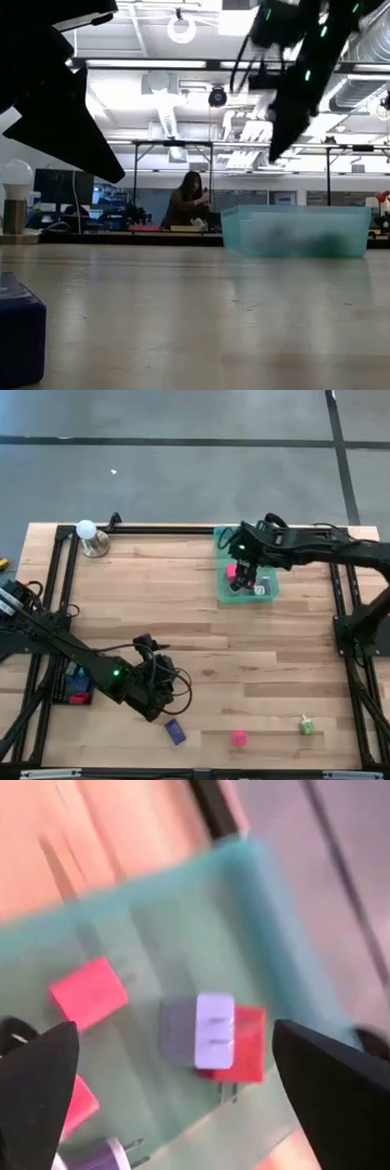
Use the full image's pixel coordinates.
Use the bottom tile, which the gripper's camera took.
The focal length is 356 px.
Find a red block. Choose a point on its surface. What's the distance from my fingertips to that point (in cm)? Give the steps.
Where the fingertips would meet: pixel (184, 1033), depth ≈ 10.9 cm
Red block: pixel (88, 991), depth ≈ 20.9 cm
Forward = object depth − fingertip depth = 20.9 − 10.9 = 10.0 cm
Right of the fingertips ≈ -4.7 cm
Down from the fingertips ≈ -0.7 cm
Distance = √(forward² + right² + down²) = √(10.0² + (-4.7)² + (-0.7)²) = 11.1 cm
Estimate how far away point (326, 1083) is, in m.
0.081
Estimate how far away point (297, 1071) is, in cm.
9.2
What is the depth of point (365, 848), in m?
1.171
